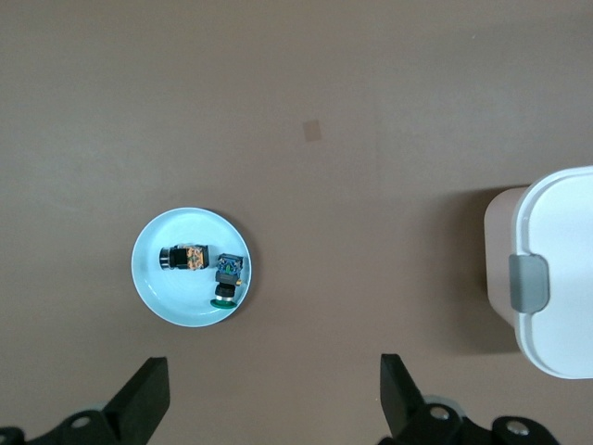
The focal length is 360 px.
1. Could you tell me how far apart the spot at column 511, row 247 and the spot at column 385, row 237 really are?
17.7 cm
2. From this vantage point, how far off is the spot at column 194, row 295?
56.2 cm
3. Identify whichever of the spot at column 335, row 102 and the spot at column 511, row 247 lies farther from the camera.
the spot at column 335, row 102
